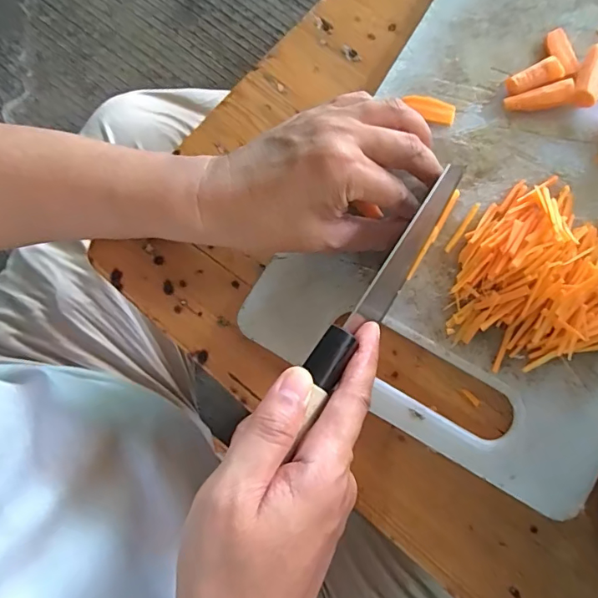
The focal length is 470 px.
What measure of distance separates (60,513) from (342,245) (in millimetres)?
228

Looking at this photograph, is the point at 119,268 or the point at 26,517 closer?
the point at 26,517

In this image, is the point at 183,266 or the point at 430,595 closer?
the point at 183,266

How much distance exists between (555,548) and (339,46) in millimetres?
379

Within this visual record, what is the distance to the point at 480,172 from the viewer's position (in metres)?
0.309

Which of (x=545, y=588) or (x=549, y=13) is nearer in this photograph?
(x=545, y=588)

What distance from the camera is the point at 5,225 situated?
1.108 feet

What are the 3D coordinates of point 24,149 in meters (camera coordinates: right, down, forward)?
(-0.167, -0.093, 0.318)

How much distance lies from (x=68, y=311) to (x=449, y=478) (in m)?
0.388

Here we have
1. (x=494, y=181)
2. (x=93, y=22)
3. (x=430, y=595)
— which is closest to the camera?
(x=494, y=181)

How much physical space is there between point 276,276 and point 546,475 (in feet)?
0.702

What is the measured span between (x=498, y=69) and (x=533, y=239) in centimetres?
13.3

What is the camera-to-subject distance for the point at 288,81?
1.163ft

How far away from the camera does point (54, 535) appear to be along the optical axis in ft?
0.917

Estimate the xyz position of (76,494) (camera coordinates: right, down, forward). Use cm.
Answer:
(-13.5, 12.2, 31.5)

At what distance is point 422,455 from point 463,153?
0.208 m

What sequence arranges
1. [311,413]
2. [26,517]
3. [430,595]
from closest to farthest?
[311,413] < [26,517] < [430,595]

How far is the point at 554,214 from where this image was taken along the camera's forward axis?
283 millimetres

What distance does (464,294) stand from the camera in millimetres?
297

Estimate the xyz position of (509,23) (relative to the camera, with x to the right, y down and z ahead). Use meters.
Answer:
(0.156, -0.202, 0.323)

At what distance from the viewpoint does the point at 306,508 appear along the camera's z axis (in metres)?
0.197

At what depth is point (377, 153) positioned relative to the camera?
0.871 ft

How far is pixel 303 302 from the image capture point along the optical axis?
31.1 cm
